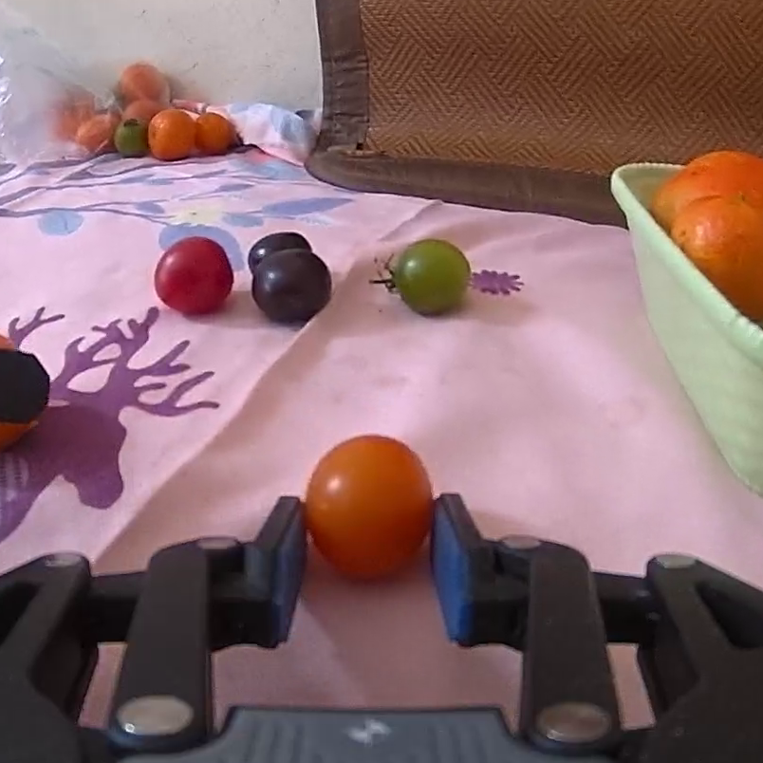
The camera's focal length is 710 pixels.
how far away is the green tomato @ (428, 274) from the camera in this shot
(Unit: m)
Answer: 0.260 meters.
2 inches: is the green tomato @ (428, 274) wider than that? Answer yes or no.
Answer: No.
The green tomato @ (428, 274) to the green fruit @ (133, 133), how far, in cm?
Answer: 32.6 centimeters.
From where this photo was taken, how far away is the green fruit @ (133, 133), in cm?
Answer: 48.8 centimeters.
